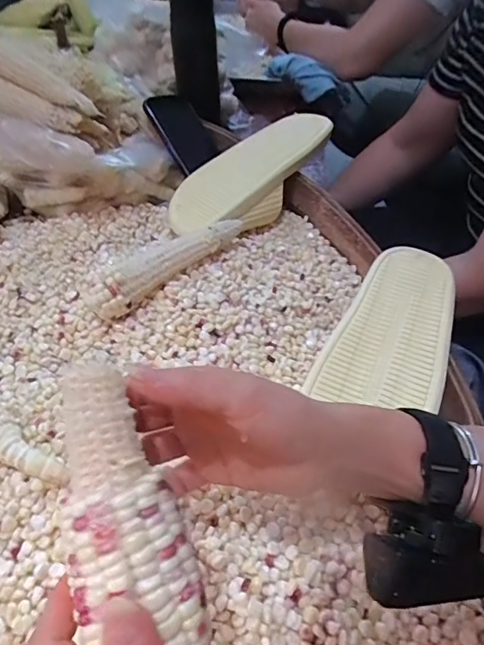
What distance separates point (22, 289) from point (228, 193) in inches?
11.58

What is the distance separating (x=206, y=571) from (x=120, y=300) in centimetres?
24.4

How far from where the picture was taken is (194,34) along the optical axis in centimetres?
63.3

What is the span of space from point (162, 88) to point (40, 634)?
705 mm

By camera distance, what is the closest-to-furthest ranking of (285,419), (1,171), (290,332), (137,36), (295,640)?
(285,419) → (295,640) → (290,332) → (1,171) → (137,36)

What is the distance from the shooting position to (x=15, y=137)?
1.690 ft

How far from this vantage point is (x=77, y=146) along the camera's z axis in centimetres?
50.6

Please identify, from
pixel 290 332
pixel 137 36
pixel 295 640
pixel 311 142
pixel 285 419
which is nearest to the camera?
pixel 285 419

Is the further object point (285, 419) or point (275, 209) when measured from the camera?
point (275, 209)

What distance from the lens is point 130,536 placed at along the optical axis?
0.187 metres

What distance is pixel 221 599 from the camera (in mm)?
306

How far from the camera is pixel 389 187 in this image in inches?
34.90

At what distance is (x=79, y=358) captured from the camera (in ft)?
1.490

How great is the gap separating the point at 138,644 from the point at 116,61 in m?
0.768

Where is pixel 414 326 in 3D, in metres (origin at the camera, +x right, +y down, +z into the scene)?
(0.176, 0.004, 0.481)

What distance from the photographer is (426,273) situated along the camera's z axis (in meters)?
0.461

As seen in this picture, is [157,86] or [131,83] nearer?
[131,83]

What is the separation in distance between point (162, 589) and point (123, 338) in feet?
0.976

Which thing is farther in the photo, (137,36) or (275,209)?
(137,36)

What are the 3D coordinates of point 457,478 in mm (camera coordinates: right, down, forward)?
(117, 84, 255)

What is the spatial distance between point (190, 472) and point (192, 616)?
0.297 feet

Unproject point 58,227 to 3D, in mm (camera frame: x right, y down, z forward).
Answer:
(-225, -116, 578)

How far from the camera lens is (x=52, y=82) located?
0.492 metres
